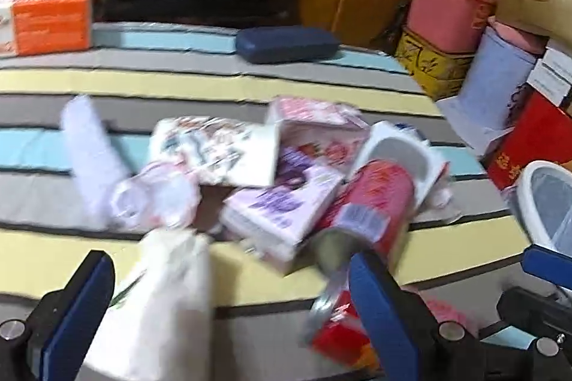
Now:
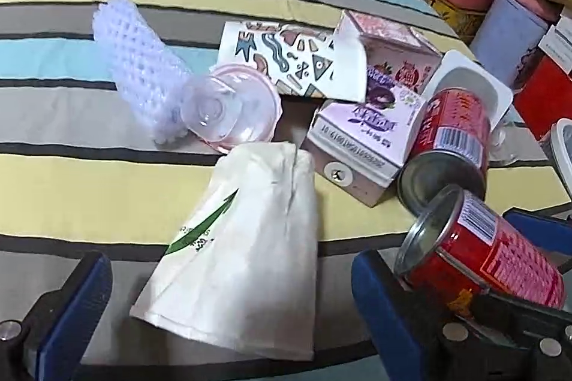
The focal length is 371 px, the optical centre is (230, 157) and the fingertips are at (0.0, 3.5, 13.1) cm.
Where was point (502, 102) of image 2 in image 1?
[435, 165]
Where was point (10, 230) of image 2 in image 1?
out of view
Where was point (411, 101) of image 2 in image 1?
[325, 179]
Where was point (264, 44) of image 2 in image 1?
[186, 141]
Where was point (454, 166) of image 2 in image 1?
[354, 240]
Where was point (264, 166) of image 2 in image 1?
[163, 250]
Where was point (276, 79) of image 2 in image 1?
[193, 172]
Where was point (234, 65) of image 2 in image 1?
[160, 161]
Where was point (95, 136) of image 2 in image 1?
[59, 217]
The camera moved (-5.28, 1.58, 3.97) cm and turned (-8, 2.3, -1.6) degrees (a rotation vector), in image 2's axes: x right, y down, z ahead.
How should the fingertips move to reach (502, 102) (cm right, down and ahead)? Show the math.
Same point in image 1: (435, 165)
Lens distortion: too large to triangulate
Estimated depth ≈ 20.8 cm
Right of the camera ≈ 19.2 cm
Down from the camera ≈ -3.9 cm
Offset = (right, down, depth) - fingertips = (19.2, -3.9, 20.8) - (0.0, 3.5, 13.1) = (19.2, -7.4, 7.7) cm
Would closing now pinch that exact spot? no
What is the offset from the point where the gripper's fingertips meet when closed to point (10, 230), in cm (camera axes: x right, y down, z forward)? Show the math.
Same point in image 1: out of view, so can't triangulate
Estimated depth ≈ 13.5 cm
Right of the camera ≈ -9.3 cm
Down from the camera ≈ 3.1 cm
Offset = (right, down, depth) - fingertips = (-9.3, 3.1, 13.5) - (0.0, 3.5, 13.1) = (-9.3, -0.4, 0.4) cm
Would closing now pinch that exact spot? no
